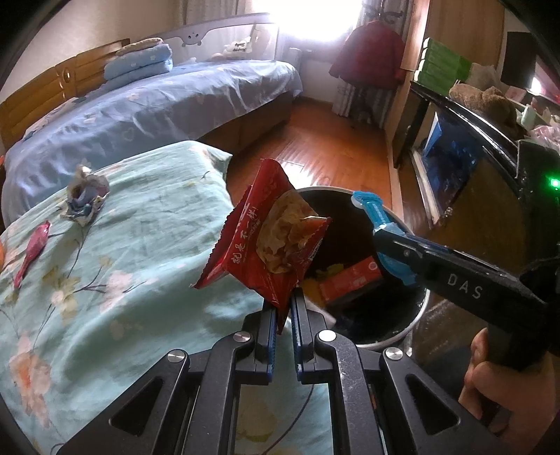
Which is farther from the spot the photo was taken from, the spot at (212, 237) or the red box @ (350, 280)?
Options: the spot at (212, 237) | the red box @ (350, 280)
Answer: the red box @ (350, 280)
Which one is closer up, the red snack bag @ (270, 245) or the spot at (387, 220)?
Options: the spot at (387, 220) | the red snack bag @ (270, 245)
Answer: the red snack bag @ (270, 245)
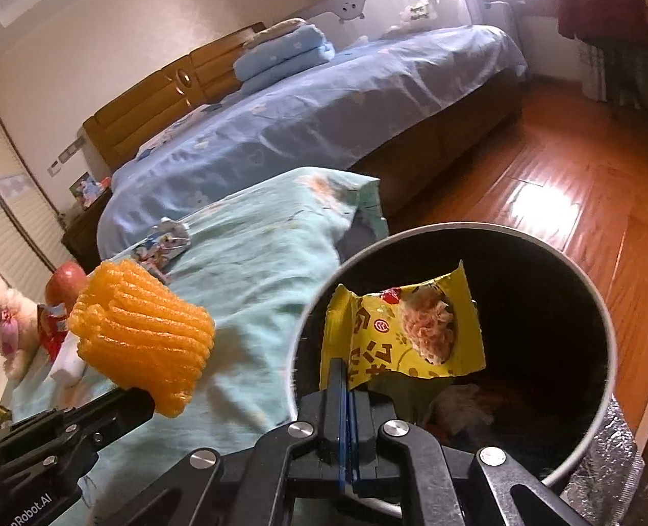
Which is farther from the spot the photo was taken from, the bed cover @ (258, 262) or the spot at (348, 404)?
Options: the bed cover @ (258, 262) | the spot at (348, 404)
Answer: the bed cover @ (258, 262)
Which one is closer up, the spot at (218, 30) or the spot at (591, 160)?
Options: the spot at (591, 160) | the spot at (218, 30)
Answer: the spot at (591, 160)
